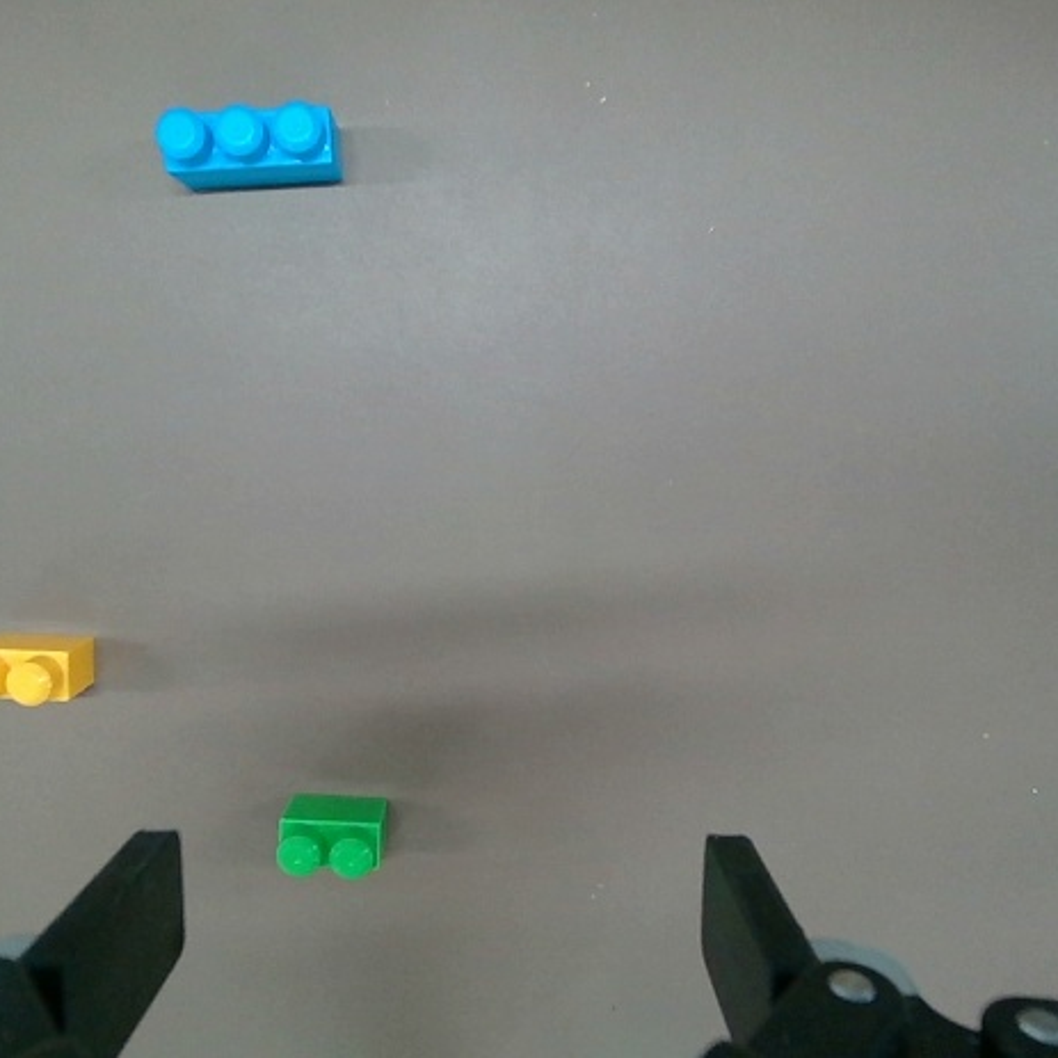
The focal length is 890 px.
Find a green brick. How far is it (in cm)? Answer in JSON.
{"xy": [332, 835], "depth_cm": 54.1}
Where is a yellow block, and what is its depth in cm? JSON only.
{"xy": [23, 677], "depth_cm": 51.5}
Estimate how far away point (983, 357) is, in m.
0.558
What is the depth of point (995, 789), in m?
0.596
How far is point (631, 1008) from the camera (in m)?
0.609
